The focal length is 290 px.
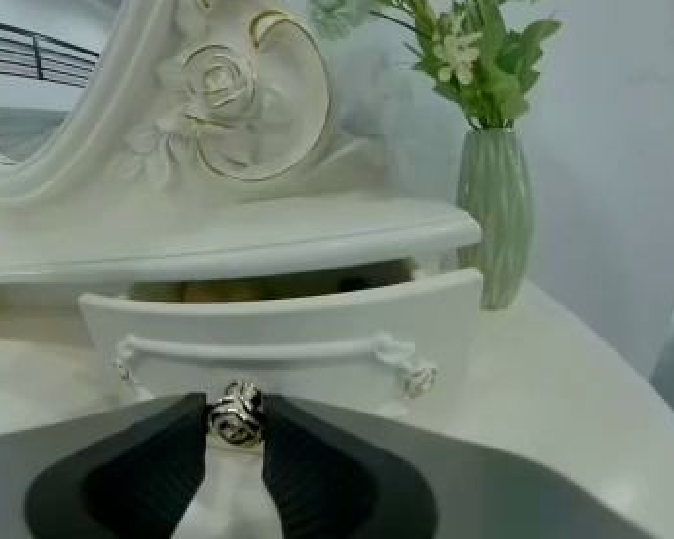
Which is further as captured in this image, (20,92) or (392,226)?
(20,92)

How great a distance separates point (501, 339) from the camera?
193 mm

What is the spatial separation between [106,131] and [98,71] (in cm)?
5.6

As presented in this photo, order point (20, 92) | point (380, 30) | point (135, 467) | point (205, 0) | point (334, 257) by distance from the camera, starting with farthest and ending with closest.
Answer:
point (20, 92)
point (380, 30)
point (205, 0)
point (334, 257)
point (135, 467)

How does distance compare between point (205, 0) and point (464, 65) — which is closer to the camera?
point (464, 65)

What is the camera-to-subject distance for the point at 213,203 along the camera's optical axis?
227 mm

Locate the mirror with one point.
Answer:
(24,0)

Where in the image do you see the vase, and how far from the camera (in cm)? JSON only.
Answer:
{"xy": [495, 211], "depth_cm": 18.7}

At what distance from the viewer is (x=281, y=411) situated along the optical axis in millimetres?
94

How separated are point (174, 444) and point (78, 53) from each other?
5.14 m

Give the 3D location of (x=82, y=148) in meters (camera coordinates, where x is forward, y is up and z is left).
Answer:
(0.184, 0.112, 0.223)

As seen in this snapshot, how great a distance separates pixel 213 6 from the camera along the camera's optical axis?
0.16m

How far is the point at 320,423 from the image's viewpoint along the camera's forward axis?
0.289ft

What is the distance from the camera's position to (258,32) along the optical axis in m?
0.18

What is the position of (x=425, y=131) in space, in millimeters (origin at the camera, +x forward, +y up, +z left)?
(267, 125, -88)

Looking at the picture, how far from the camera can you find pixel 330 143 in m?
0.21

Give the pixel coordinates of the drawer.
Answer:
[277,329]

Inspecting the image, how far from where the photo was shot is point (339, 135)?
0.21m

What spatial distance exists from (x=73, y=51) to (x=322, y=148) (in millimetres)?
5027

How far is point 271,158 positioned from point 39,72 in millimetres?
4772
